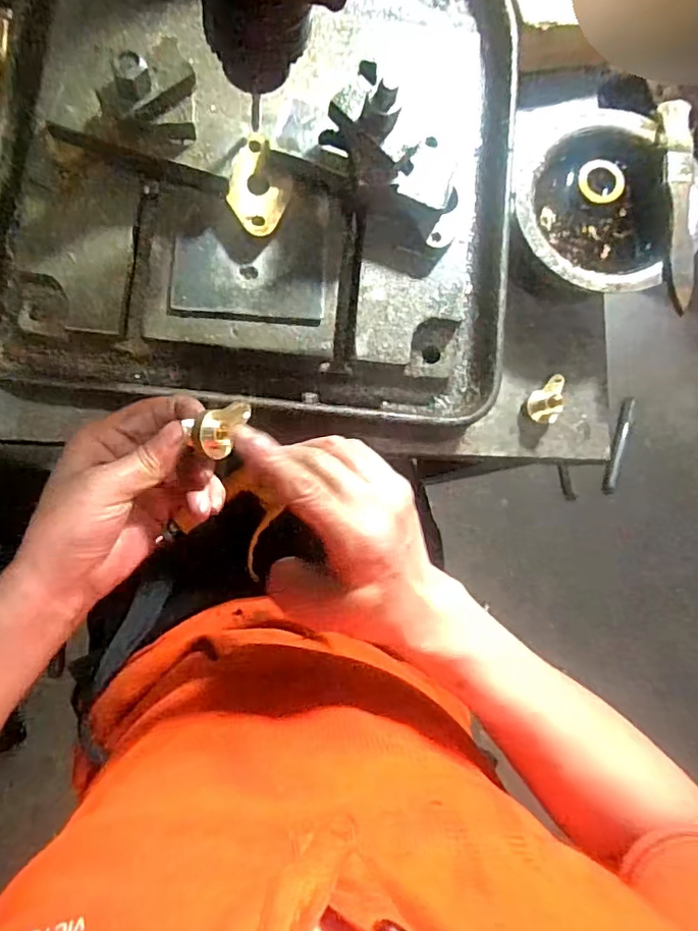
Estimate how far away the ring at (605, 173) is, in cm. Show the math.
Edge pixels: (577, 182), (625, 182)
Physical size ≈ 3.6 cm
Size in pixels = 625 − 577 = 48 px
Focal length ≈ 570 px
Depth = focal length × physical size / size in pixels = 570 × 3.6 / 48 = 42.8 cm
